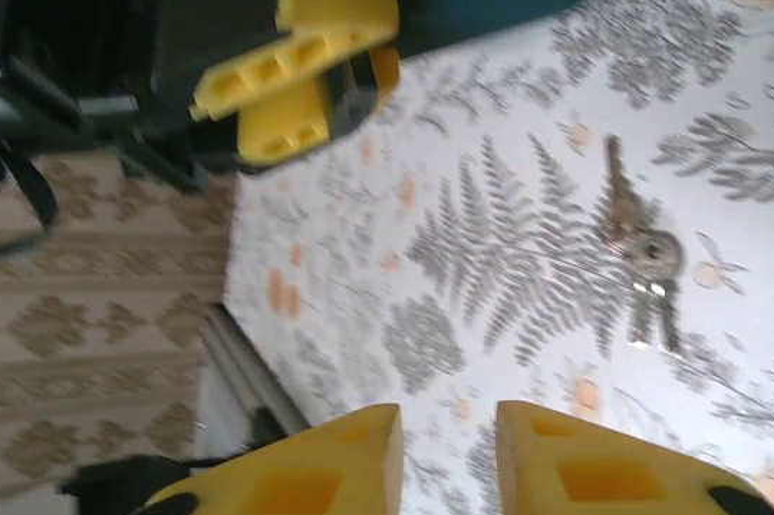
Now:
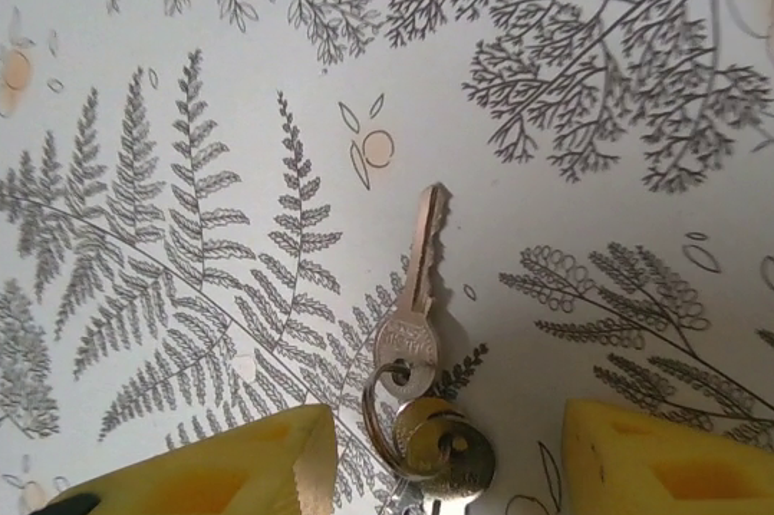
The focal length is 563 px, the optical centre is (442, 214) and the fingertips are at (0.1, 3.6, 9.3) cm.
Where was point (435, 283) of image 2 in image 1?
[624, 182]
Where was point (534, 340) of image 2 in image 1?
[677, 183]
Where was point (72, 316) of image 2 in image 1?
[459, 296]
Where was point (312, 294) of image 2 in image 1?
[570, 219]
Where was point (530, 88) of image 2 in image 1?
[637, 72]
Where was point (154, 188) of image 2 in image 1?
[482, 208]
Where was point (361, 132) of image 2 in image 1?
[571, 132]
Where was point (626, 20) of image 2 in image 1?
[667, 21]
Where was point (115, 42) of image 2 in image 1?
[450, 152]
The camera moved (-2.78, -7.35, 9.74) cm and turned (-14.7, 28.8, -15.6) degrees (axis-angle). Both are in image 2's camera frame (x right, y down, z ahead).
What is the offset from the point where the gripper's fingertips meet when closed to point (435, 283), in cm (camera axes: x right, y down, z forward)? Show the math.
Same point in image 1: (624, 182)
Lens distortion: small
Corrected for the turn = (624, 182) rotated by (14.7, -28.8, 15.6) degrees = (359, 47)
Parallax in y = 47 - 283 = -236 px
Pixels from centre = 47 - 214 = -167 px
Depth = (focal length × move down - pixels from centre × move ahead) / parallax = (563 × (-7.35) - (-167) × 9.74) / (-236) = (-4138.05 - (-1626.58)) / (-236) = -2511.47 / (-236) = 10.6 cm
Right of the camera = (x - centre x) × depth / focal length = (435 - 442) × 10.6 / 563 = -0.1 cm
Down from the camera = (y - centre y) × depth / focal length = (283 - 214) × 10.6 / 563 = 1.3 cm
From the fingertips = (right, down, depth) - fingertips = (-0.1, 1.3, 10.6) - (0.1, 3.6, 9.3) = (-0.2, -2.3, 1.3) cm
Between the fingers? no
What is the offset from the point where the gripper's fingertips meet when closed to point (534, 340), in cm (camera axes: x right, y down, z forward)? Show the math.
Same point in image 1: (677, 183)
Lens distortion: small
Corrected for the turn = (677, 183) rotated by (14.7, -28.8, 15.6) degrees = (406, 65)
Parallax in y = 65 - 340 = -275 px
Pixels from centre = 65 - 214 = -149 px
Depth = (focal length × move down - pixels from centre × move ahead) / parallax = (563 × (-7.35) - (-149) × 9.74) / (-275) = (-4138.05 - (-1451.26)) / (-275) = -2686.79 / (-275) = 9.8 cm
Right of the camera = (x - centre x) × depth / focal length = (534 - 442) × 9.8 / 563 = 1.6 cm
Down from the camera = (y - centre y) × depth / focal length = (340 - 214) × 9.8 / 563 = 2.2 cm
From the fingertips = (right, down, depth) - fingertips = (1.6, 2.2, 9.8) - (0.1, 3.6, 9.3) = (1.5, -1.4, 0.5) cm
Between the fingers? maybe
